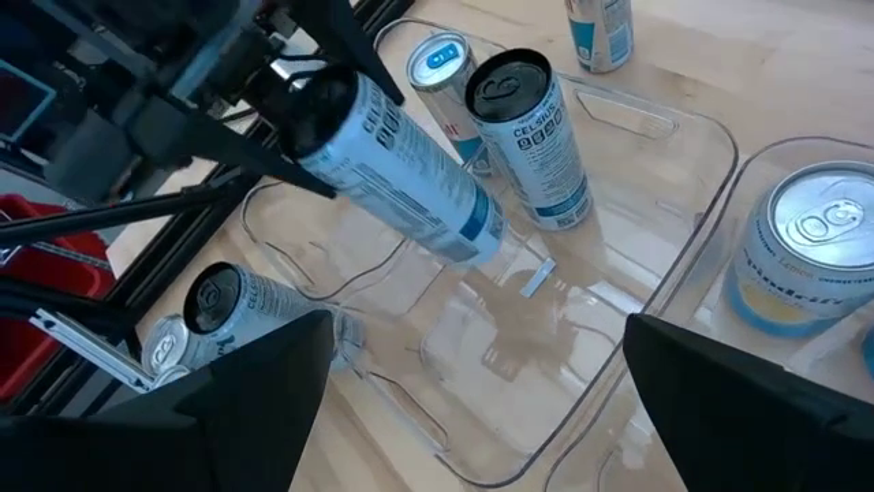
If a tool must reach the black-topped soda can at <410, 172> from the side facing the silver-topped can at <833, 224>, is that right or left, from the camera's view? right
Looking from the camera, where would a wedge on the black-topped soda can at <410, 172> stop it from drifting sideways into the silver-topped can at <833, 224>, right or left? right
